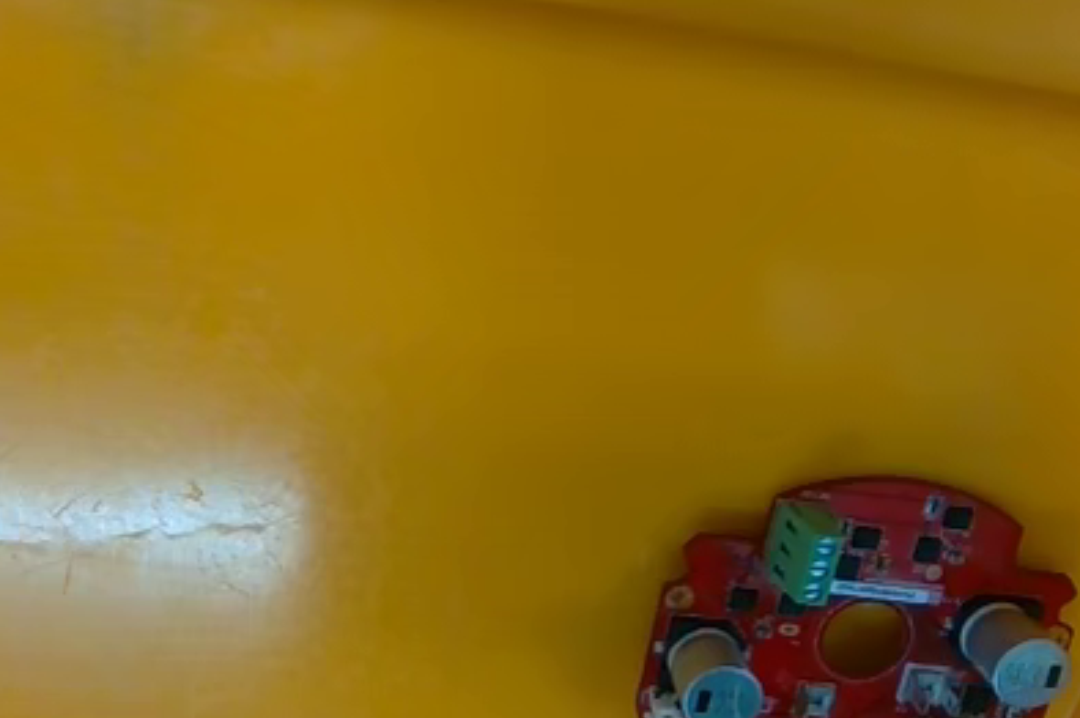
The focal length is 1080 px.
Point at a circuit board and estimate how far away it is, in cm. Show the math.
Pixel: (859, 664)
Edge pixels: (658, 604), (1042, 706)
Span in the image = √((1042 - 658)² + (706 - 604)²) = 397 px
Actual span ≈ 7.9 cm
Depth = focal length × actual span / span in the image = 1080 × 7.9 / 397 = 21.5 cm
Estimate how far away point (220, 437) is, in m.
0.217
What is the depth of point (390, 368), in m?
0.210
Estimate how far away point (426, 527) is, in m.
0.226
